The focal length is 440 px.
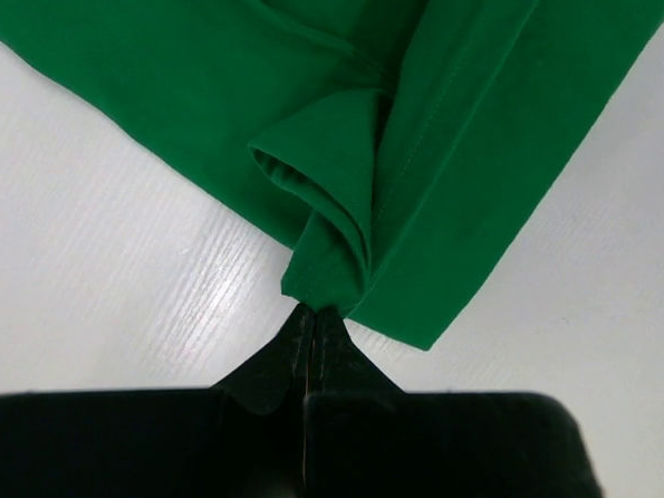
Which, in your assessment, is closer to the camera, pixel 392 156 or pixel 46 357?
pixel 392 156

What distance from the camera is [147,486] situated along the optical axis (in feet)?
0.10

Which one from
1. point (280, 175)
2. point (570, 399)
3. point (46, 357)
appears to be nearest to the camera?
point (280, 175)

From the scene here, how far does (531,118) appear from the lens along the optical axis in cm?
22.2

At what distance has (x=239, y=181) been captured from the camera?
0.23 metres

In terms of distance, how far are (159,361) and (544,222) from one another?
0.24m

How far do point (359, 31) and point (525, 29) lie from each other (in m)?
0.08

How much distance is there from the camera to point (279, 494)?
0.216ft

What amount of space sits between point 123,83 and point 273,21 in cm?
7.8

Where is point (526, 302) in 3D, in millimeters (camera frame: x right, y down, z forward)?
(118, 32, 263)

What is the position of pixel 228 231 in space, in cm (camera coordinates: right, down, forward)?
(-5.6, -0.9, 23.7)

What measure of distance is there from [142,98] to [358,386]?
0.19 m

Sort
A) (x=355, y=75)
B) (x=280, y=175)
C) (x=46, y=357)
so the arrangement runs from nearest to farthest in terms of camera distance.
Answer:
(x=280, y=175) → (x=355, y=75) → (x=46, y=357)

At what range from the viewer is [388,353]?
262mm

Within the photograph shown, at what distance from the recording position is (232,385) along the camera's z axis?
0.08m

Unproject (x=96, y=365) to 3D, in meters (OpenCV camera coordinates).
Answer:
(-0.134, 0.066, 0.246)

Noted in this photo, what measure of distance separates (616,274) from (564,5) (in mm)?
157

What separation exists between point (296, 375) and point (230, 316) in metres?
0.17

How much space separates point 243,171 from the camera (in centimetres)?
22.9

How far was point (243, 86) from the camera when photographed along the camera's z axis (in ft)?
0.72

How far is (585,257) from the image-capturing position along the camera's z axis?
0.853 feet

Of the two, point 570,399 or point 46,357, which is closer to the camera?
point 46,357
